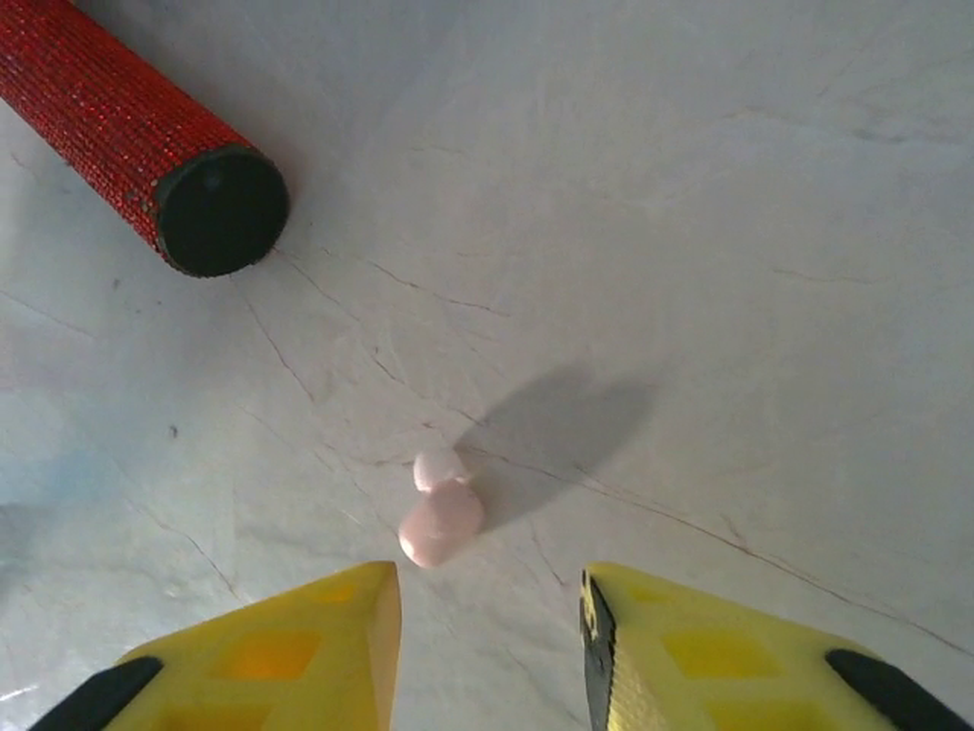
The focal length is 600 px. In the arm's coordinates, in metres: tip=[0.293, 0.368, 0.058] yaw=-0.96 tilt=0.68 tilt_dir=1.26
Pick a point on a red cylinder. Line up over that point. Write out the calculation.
Red cylinder: at (137, 137)
Where the gripper would land: (576, 537)
Error right in the picture: about -0.101 m
Error up in the picture: about 0.098 m
Picture right, in the arm's axes = (cos(yaw), sin(yaw)) = (cos(-0.96), sin(-0.96)) = (0.574, -0.819)
Picture up, in the arm's axes = (-sin(yaw), cos(yaw)) = (0.819, 0.574)
Move = error right * picture right + error up * picture up = -0.101 * (0.574, -0.819) + 0.098 * (0.819, 0.574) = (0.022, 0.139) m
Target = tip + move = (0.293, 0.368) + (0.022, 0.139) = (0.315, 0.507) m
Distance to move = sqrt(0.022^2 + 0.139^2) = 0.141 m
Lined up before moving (within 0.02 m)? 0.141 >= 0.02, so no
